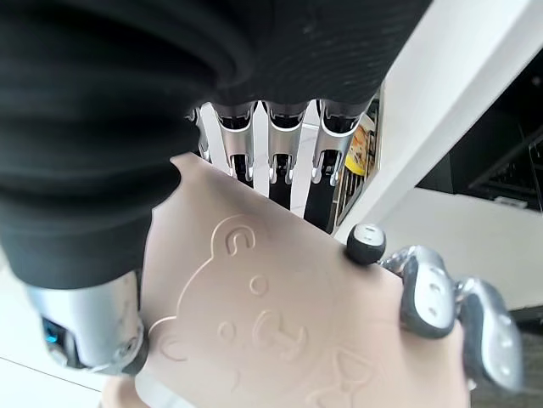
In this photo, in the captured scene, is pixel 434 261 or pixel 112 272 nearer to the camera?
pixel 112 272

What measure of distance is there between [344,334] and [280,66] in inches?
3.50

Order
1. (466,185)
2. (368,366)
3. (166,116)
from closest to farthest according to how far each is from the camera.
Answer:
(166,116) < (368,366) < (466,185)

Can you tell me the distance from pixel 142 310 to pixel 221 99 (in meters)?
0.075

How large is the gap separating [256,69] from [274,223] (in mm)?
55

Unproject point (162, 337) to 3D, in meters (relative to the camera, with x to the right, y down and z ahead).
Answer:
(-0.033, 0.041, 0.092)

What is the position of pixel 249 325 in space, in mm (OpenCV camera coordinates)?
(-3, 38, 95)

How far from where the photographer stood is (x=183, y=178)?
10.6 cm

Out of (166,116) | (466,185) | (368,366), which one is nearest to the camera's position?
(166,116)

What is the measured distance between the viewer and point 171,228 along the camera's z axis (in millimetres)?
101

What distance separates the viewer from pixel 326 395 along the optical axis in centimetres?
9.2

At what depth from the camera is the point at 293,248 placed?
0.104 m

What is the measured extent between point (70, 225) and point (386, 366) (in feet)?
0.343

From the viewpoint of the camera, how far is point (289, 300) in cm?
9.9

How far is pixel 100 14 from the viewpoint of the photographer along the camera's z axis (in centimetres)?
3.9

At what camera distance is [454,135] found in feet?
1.218

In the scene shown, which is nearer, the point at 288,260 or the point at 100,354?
the point at 100,354

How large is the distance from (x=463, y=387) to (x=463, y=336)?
0.017m

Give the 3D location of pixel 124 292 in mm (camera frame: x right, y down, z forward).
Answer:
(-35, 19, 70)

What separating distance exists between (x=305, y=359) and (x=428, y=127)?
1.500 ft

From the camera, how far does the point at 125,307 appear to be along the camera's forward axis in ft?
0.235

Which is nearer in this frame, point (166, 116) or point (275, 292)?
point (166, 116)

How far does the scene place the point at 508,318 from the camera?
3.99 inches
